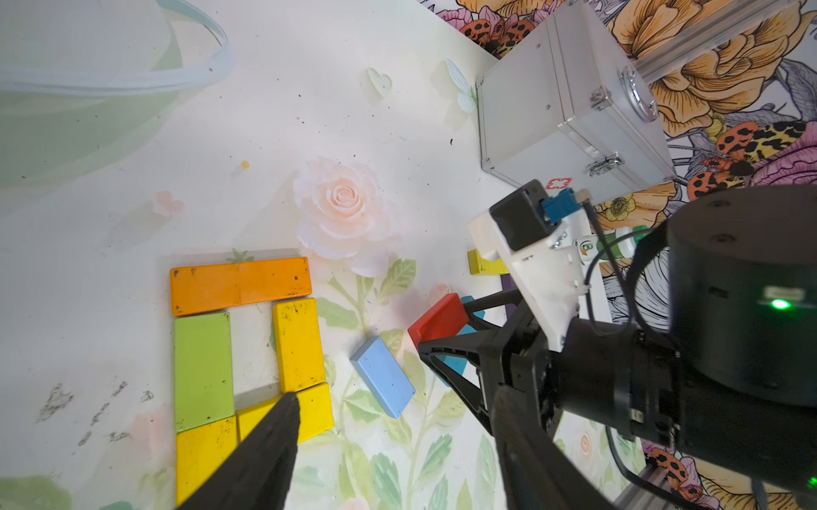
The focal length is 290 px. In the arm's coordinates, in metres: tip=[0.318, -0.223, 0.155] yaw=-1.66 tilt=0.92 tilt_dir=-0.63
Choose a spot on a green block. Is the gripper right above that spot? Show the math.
Green block: pixel (203, 370)
Spot straight below the gripper: (292, 371)
Gap right in the picture ≈ -0.054 m
Gap up in the picture ≈ 0.003 m
Picture right, in the arm's axes = (cos(yaw), sin(yaw)) = (cos(-1.66), sin(-1.66)) = (-0.089, -0.996)
Picture up, in the arm's axes = (-sin(yaw), cos(yaw)) = (0.996, -0.089)
Move = gap right × picture right + gap up × picture up = -0.054 × (-0.089, -0.996) + 0.003 × (0.996, -0.089) = (0.008, 0.054) m
Target = tip + move = (0.318, -0.223) + (0.008, 0.054) = (0.326, -0.169) m
Distance to move = √(0.008² + 0.054²) = 0.055 m
Lined up (within 0.02 m)? 0.055 ≥ 0.02, so no
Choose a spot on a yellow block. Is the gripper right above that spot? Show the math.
Yellow block: pixel (298, 345)
Spot straight below the gripper: (292, 371)
Gap right in the picture ≈ 0.003 m
Gap up in the picture ≈ 0.016 m
Picture right, in the arm's axes = (cos(yaw), sin(yaw)) = (cos(-1.66), sin(-1.66)) = (-0.089, -0.996)
Picture up, in the arm's axes = (-sin(yaw), cos(yaw)) = (0.996, -0.089)
Move = gap right × picture right + gap up × picture up = 0.003 × (-0.089, -0.996) + 0.016 × (0.996, -0.089) = (0.016, -0.004) m
Target = tip + move = (0.318, -0.223) + (0.016, -0.004) = (0.334, -0.227) m
Distance to move = √(0.016² + (-0.004)²) = 0.016 m
Lined up (within 0.02 m)? 0.016 < 0.02, so yes
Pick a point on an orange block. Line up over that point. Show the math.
Orange block: pixel (239, 285)
Spot straight below the gripper: (292, 371)
Gap right in the picture ≈ -0.041 m
Gap up in the picture ≈ 0.054 m
Picture right, in the arm's axes = (cos(yaw), sin(yaw)) = (cos(-1.66), sin(-1.66)) = (-0.089, -0.996)
Picture up, in the arm's axes = (-sin(yaw), cos(yaw)) = (0.996, -0.089)
Move = gap right × picture right + gap up × picture up = -0.041 × (-0.089, -0.996) + 0.054 × (0.996, -0.089) = (0.057, 0.036) m
Target = tip + move = (0.318, -0.223) + (0.057, 0.036) = (0.375, -0.187) m
Distance to move = √(0.057² + 0.036²) = 0.067 m
Lined up before moving (within 0.02 m)? 0.067 ≥ 0.02, so no
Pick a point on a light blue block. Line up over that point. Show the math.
Light blue block: pixel (381, 375)
Spot straight below the gripper: (292, 371)
Gap right in the picture ≈ 0.073 m
Gap up in the picture ≈ -0.008 m
Picture right, in the arm's axes = (cos(yaw), sin(yaw)) = (cos(-1.66), sin(-1.66)) = (-0.089, -0.996)
Picture up, in the arm's axes = (-sin(yaw), cos(yaw)) = (0.996, -0.089)
Move = gap right × picture right + gap up × picture up = 0.073 × (-0.089, -0.996) + (-0.008) × (0.996, -0.089) = (-0.014, -0.072) m
Target = tip + move = (0.318, -0.223) + (-0.014, -0.072) = (0.304, -0.295) m
Distance to move = √((-0.014)² + (-0.072)²) = 0.073 m
Lined up before moving (within 0.02 m)? 0.073 ≥ 0.02, so no
